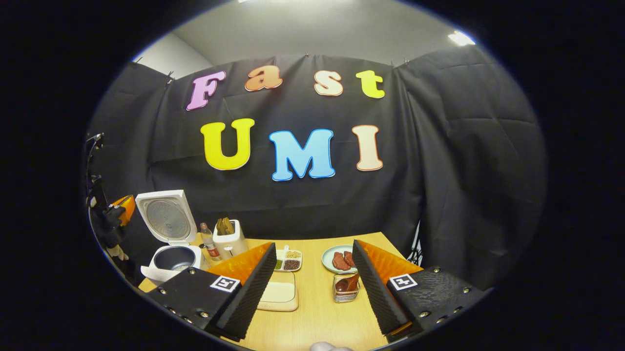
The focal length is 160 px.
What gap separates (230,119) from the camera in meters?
0.753

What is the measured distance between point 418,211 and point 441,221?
18.7 cm

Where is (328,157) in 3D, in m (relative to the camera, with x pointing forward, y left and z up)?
(0.860, -0.080, 0.133)

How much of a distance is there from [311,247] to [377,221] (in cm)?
47.7

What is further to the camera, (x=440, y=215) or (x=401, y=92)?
(x=401, y=92)

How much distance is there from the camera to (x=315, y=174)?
86.2 cm

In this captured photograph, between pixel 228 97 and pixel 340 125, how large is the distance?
2.353ft

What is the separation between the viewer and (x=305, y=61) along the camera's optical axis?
0.780 meters

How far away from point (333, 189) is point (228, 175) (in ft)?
1.980

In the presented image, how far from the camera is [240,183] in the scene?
81.0 centimetres

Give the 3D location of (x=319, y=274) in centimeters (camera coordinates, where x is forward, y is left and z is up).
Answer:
(51.1, -2.2, -43.0)

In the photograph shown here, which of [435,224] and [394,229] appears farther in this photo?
[394,229]

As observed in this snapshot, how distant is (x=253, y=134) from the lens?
789 millimetres

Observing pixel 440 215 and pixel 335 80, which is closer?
pixel 440 215

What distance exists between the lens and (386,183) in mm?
899

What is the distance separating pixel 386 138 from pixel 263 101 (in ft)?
2.586

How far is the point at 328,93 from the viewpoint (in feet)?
2.717

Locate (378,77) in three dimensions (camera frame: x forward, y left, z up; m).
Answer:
(0.854, -0.476, 0.841)

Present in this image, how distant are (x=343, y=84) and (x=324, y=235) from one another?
3.573 feet

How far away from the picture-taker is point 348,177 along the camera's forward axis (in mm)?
884

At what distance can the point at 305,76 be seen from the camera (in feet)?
2.597
